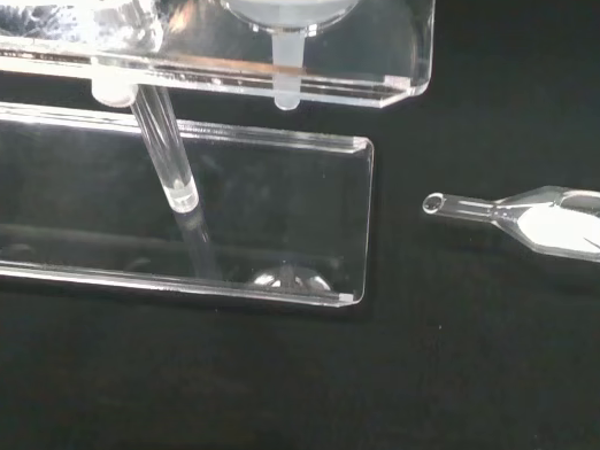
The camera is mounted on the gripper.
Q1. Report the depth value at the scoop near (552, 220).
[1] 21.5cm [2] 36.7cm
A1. 2

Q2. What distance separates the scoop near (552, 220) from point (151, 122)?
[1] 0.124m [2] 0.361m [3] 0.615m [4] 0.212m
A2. 4

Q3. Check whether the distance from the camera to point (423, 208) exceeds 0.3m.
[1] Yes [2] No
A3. 1

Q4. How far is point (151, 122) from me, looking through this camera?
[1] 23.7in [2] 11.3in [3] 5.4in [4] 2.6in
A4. 2

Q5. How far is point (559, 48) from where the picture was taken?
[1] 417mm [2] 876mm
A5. 1

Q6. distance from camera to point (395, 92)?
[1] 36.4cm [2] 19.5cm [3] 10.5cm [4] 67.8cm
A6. 2

